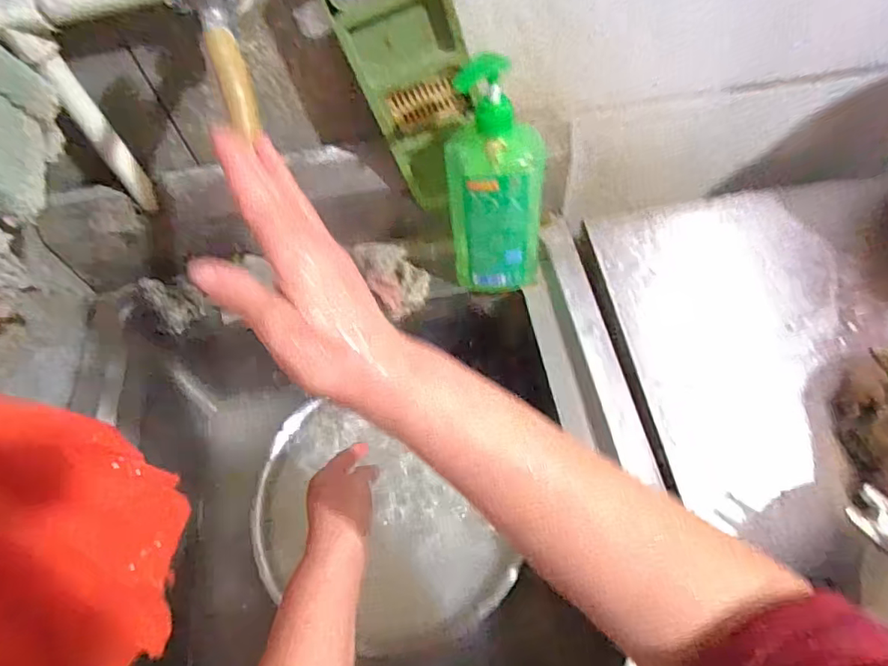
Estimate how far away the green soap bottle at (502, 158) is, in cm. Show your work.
Edges: (494, 52), (494, 293)
Physical size: about 24.5 cm
Size in pixels = 293 - 52 = 241 px
Focal length: about 540 px
Distance from the camera = focal length * physical size / size in pixels = 540 * 24.5 / 241 = 54.9 cm
